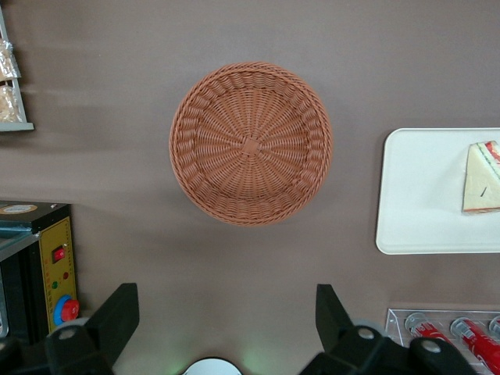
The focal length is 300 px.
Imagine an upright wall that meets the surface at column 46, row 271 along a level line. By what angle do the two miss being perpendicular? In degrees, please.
87

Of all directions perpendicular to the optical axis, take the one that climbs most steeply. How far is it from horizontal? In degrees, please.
12

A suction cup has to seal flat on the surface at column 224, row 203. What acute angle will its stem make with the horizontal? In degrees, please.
43

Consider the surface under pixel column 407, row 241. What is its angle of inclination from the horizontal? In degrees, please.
0

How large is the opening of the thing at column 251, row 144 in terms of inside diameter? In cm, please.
27.6

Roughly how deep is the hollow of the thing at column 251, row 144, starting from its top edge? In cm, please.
4.6

